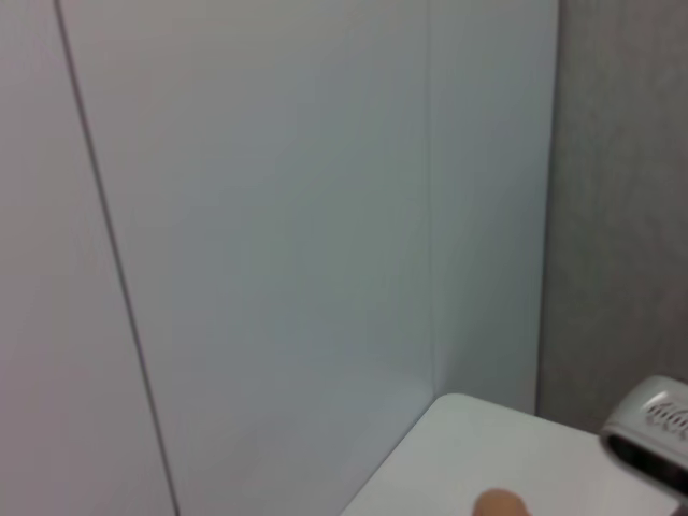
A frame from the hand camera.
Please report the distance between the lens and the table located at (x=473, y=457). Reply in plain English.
The depth is 71.8 cm.
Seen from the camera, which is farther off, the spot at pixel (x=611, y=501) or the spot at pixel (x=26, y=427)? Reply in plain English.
Probably the spot at pixel (x=611, y=501).
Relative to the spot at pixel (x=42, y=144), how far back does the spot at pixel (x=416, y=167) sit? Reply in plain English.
The spot at pixel (x=416, y=167) is 32.6 cm farther back.
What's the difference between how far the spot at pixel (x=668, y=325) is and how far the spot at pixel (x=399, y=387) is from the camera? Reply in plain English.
That's about 25.0 cm.
